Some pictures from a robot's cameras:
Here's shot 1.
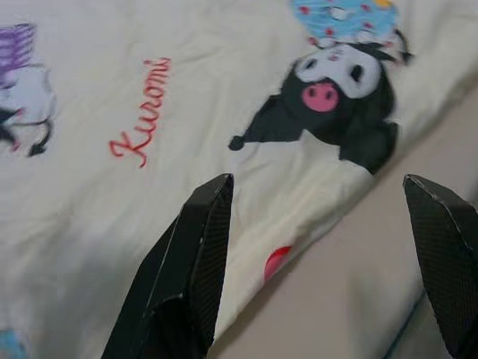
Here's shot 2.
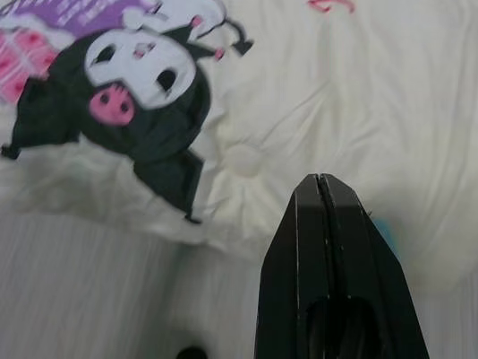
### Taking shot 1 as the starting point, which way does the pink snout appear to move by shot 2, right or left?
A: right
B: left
B

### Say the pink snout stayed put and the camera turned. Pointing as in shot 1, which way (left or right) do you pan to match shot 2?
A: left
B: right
B

